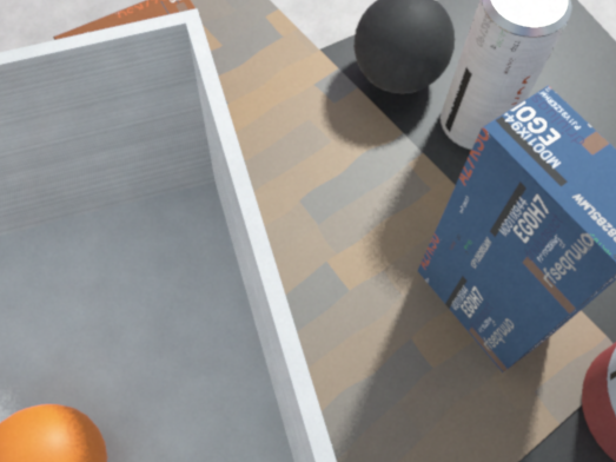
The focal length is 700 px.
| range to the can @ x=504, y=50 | 42.9 cm |
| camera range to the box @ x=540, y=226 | 33.2 cm |
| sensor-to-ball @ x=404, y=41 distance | 49.2 cm |
